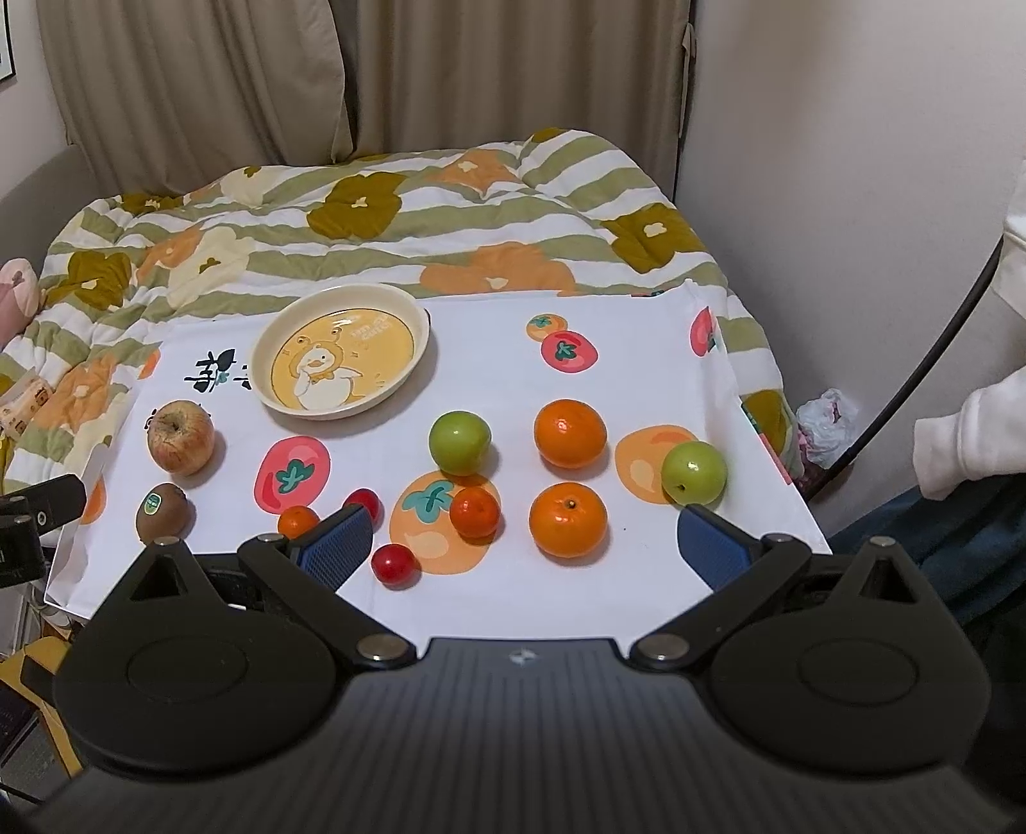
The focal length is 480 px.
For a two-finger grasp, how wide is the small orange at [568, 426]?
~5.9 cm
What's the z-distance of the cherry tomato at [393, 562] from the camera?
~32.3 cm
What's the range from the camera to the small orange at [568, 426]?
~37.7 cm
